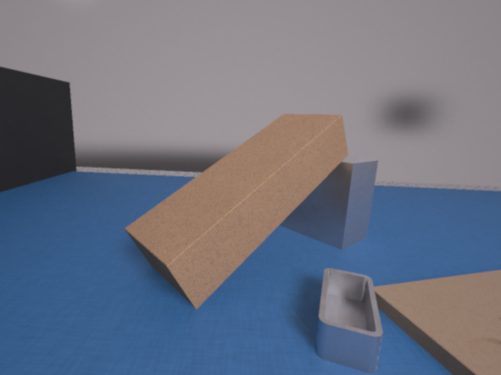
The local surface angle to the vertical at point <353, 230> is 0 deg.
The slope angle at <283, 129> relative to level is 28 deg.
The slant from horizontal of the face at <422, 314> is 0 deg.
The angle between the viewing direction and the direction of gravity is 77 deg.
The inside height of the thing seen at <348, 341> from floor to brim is 0.02 m.
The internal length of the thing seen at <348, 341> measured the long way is 0.06 m.
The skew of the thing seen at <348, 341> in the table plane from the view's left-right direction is 72 deg.
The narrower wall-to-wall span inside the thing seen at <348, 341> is 0.03 m.
